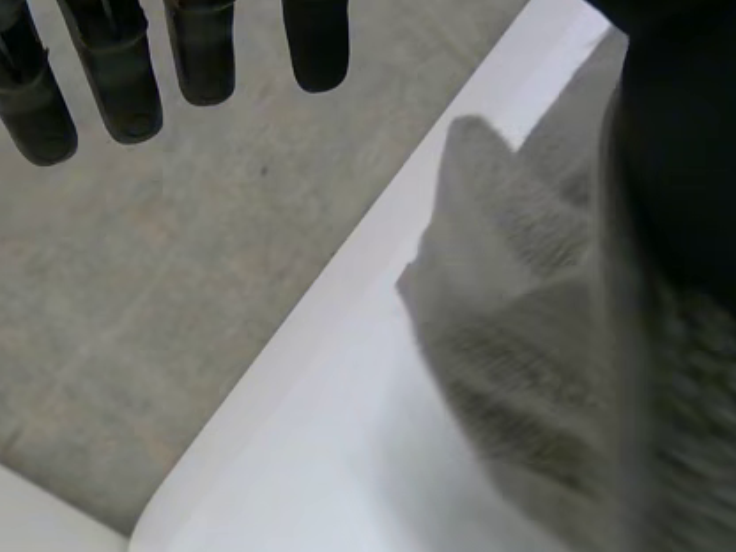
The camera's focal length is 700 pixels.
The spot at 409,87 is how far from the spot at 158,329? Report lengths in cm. Around 32.6 cm.
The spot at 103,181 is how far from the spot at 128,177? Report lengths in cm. Around 2.1 cm.
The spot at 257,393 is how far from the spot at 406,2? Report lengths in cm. Around 38.2 cm.
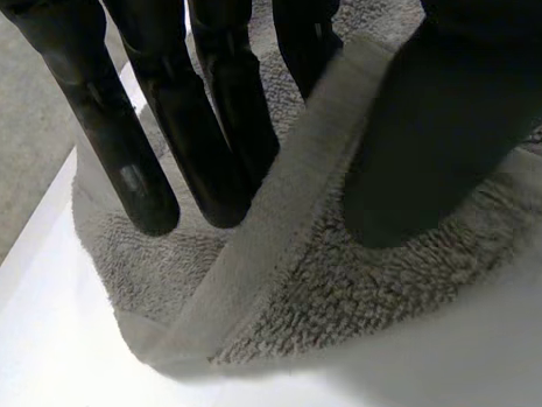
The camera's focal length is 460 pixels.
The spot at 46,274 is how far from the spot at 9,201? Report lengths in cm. Around 24.8 cm.
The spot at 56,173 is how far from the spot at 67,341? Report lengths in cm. Around 38.1 cm.
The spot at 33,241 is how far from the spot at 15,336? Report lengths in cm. Around 17.8 cm.
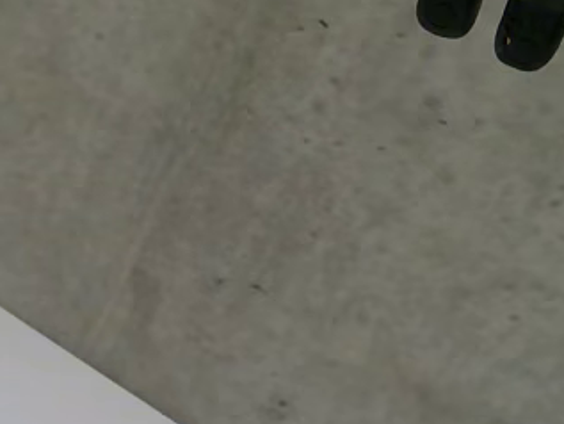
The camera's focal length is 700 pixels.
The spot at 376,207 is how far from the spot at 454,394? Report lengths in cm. Around 18.8 cm.
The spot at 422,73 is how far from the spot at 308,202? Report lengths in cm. Around 16.0 cm.
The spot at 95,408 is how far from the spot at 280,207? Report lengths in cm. Around 26.4 cm.
